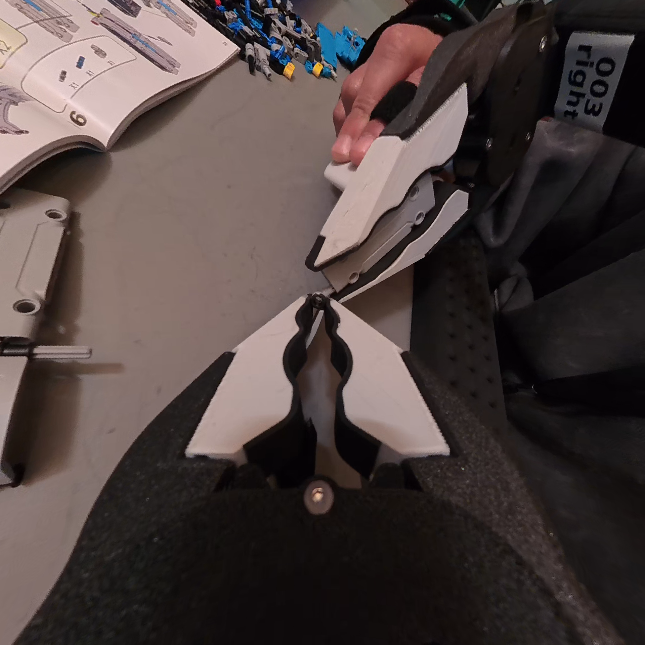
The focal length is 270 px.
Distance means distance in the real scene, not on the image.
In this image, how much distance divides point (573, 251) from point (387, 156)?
0.369 meters

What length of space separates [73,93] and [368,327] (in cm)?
19.6

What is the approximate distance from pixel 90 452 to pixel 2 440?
3.0 centimetres

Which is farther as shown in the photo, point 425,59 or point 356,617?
point 425,59

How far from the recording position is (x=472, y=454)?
63mm

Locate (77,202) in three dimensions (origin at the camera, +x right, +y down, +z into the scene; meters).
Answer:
(-0.121, -0.060, 0.134)

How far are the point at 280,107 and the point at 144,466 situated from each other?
0.303 metres

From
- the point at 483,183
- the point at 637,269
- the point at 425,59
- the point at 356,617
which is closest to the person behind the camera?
the point at 356,617

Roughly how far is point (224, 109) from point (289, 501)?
0.268m

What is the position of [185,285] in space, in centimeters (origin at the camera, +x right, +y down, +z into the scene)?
(-7.4, -2.0, 14.7)

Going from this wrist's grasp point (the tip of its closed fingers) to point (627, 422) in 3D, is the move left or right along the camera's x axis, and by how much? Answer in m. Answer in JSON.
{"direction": "right", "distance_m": 0.224}

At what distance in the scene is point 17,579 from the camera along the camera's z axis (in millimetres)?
85

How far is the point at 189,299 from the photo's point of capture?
0.145m

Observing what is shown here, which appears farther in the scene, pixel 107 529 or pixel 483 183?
pixel 483 183

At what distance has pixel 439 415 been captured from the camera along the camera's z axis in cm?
7.2

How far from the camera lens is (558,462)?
22.0cm

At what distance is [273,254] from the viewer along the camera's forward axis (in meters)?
0.186

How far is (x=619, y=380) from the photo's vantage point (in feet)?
0.701

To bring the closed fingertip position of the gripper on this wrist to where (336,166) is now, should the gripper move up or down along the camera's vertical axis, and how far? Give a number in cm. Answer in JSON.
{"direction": "up", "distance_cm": 7.2}

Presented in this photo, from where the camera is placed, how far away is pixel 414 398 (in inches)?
3.04

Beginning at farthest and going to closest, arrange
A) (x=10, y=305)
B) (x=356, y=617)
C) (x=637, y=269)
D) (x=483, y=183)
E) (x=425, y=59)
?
(x=637, y=269) → (x=483, y=183) → (x=425, y=59) → (x=10, y=305) → (x=356, y=617)

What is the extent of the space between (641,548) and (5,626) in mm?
308

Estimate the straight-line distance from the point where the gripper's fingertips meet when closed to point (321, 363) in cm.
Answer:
4.6

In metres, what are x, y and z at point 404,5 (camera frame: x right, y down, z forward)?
(0.217, -0.841, 0.719)

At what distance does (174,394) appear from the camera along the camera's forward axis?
126mm

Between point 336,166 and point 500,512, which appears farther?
point 336,166

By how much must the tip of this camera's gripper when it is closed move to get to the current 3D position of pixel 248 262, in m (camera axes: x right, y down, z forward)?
(-0.047, -0.024, 0.021)
